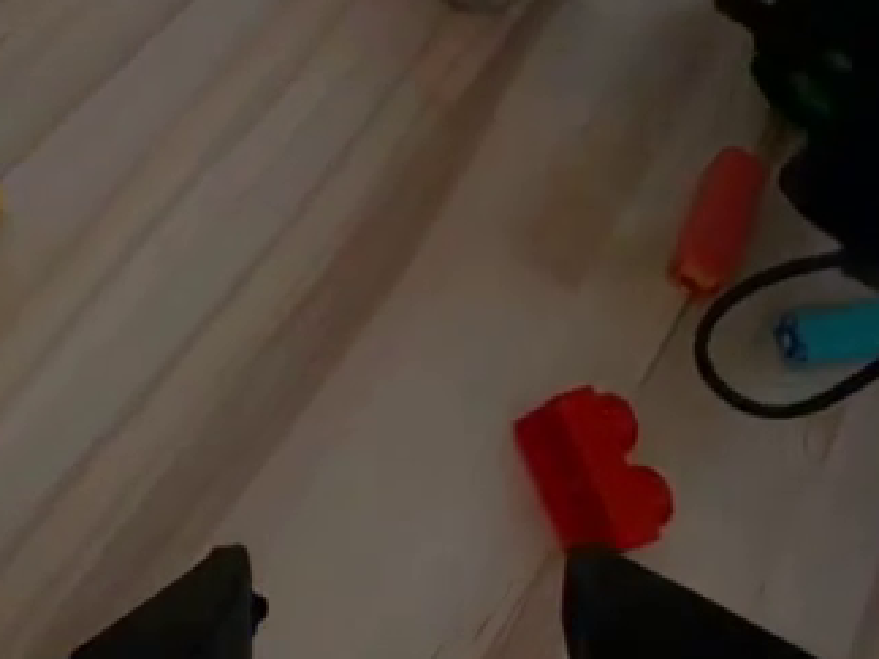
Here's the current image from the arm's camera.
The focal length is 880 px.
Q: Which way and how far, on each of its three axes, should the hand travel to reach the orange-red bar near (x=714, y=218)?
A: Right 0.161 m, up 0.015 m, forward 0.318 m
